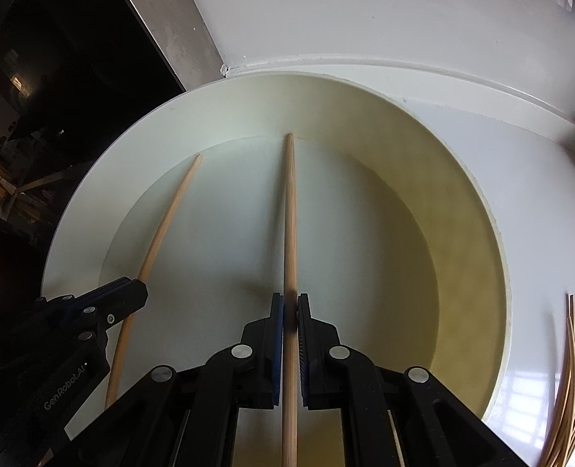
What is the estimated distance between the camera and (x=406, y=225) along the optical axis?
0.144m

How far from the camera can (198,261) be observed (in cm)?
16.4

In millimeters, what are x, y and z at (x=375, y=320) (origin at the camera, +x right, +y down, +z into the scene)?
(48, 48, 128)

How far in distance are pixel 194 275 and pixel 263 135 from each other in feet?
0.389

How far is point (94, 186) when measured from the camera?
162 mm

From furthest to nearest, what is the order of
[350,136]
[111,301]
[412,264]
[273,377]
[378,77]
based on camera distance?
[378,77] → [350,136] → [412,264] → [111,301] → [273,377]

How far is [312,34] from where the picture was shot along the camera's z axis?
187 mm

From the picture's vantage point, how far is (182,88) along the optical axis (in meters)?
0.180

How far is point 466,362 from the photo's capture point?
3.09 inches

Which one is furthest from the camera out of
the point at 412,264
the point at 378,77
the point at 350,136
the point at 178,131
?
the point at 378,77

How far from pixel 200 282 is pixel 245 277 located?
3.2 cm

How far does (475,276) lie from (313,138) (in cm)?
14.0

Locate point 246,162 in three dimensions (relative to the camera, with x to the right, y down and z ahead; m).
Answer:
(-0.031, -0.055, 0.188)

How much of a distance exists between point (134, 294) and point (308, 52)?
259 mm

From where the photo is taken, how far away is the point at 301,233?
15.7 cm

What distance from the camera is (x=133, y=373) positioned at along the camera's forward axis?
0.139m

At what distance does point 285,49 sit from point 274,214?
0.591 ft

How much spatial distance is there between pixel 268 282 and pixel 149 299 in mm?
92

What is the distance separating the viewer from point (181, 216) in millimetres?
182

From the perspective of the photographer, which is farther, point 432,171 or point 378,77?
point 378,77

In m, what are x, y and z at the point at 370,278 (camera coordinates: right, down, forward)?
(0.047, 0.025, 0.137)

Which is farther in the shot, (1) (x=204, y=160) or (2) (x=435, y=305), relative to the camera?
(1) (x=204, y=160)

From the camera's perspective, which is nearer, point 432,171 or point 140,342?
point 432,171
